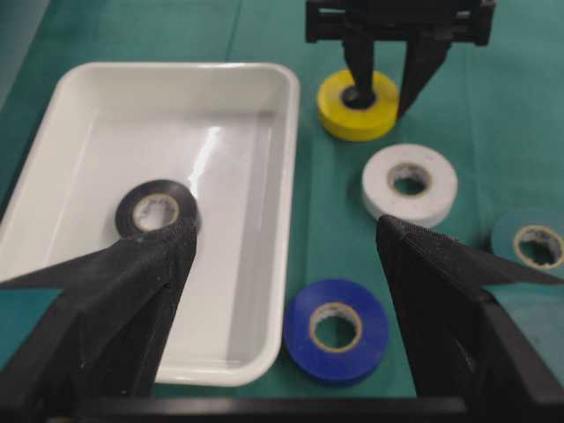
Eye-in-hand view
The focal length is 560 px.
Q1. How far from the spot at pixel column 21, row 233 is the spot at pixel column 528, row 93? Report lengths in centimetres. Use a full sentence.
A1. Going straight from the spot at pixel column 528, row 93 to the spot at pixel column 21, row 233 covers 46.8 centimetres.

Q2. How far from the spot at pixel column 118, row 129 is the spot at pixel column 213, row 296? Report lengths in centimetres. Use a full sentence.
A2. Going straight from the spot at pixel column 213, row 296 to the spot at pixel column 118, row 129 covers 20.5 centimetres.

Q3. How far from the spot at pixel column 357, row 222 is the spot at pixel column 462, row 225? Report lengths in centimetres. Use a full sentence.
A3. Going straight from the spot at pixel column 462, row 225 to the spot at pixel column 357, row 222 covers 8.5 centimetres.

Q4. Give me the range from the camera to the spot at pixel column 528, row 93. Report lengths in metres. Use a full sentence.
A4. Along the camera's viewing axis, the spot at pixel column 528, row 93 is 0.528 metres out.

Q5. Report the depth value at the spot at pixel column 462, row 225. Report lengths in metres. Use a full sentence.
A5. The camera sees the spot at pixel column 462, row 225 at a depth of 0.457 metres.

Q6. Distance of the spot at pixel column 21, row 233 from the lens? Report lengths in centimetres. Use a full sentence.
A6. From where the picture was taken, the spot at pixel column 21, row 233 is about 44.9 centimetres away.

